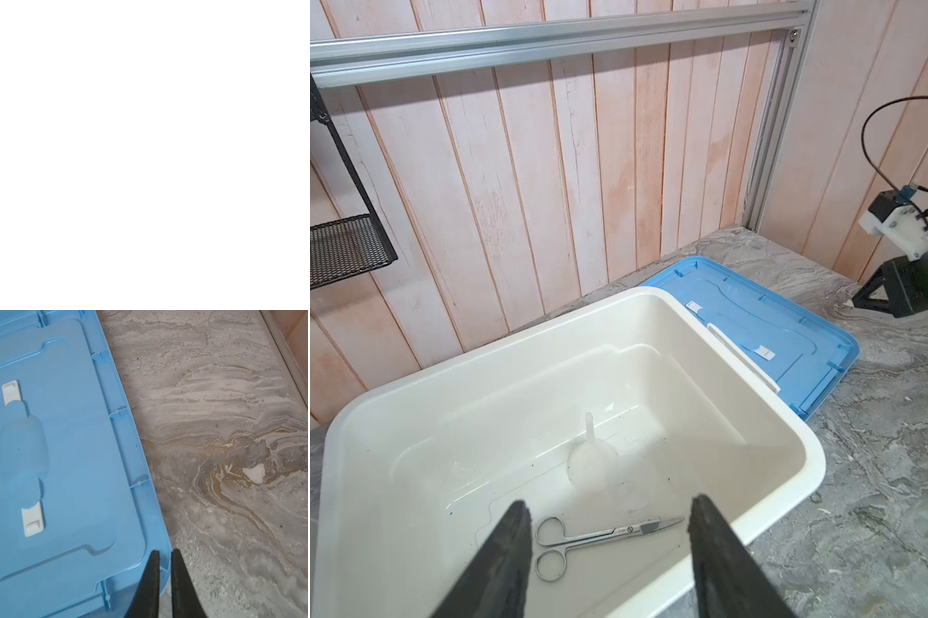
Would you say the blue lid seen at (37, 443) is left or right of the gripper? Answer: Left
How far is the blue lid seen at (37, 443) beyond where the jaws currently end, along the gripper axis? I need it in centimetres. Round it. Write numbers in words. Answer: Eleven centimetres
